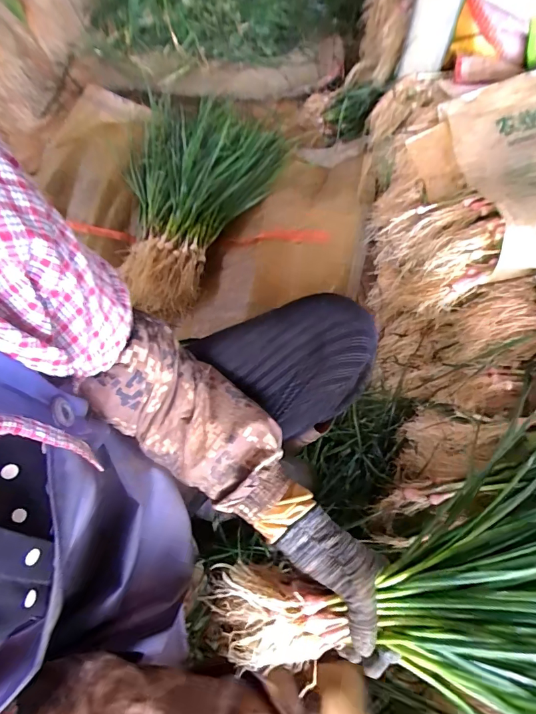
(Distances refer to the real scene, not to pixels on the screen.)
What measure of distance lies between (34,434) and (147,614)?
10.70 inches

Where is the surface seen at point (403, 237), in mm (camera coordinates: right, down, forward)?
(239, -211, 683)

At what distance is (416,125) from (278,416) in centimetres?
65.2

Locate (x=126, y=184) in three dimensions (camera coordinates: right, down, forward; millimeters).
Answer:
(-331, -404, 911)

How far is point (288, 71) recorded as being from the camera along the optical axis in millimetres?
1294

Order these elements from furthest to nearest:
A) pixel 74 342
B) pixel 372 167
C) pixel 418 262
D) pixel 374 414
pixel 372 167
pixel 374 414
pixel 418 262
pixel 74 342

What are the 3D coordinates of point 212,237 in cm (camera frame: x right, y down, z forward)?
(-12.3, -26.5, 86.0)

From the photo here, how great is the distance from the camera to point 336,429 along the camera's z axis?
2.442ft

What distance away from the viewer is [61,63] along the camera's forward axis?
47.47 inches

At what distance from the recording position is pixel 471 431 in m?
0.578

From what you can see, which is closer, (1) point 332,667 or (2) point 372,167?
(1) point 332,667

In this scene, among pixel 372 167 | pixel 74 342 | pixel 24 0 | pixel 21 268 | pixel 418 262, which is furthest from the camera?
pixel 24 0

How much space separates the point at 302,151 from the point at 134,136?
44.0 centimetres

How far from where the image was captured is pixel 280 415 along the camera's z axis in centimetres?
41.7

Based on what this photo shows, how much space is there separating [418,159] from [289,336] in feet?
1.676

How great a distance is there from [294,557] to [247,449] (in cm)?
11.3

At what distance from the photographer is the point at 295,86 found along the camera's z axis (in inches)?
49.52

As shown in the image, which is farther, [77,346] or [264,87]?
[264,87]

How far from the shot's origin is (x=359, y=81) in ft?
3.398

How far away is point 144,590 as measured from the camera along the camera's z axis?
1.283ft

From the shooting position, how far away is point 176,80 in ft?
4.120

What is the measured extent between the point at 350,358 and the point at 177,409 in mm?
180

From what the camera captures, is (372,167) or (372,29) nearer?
(372,167)
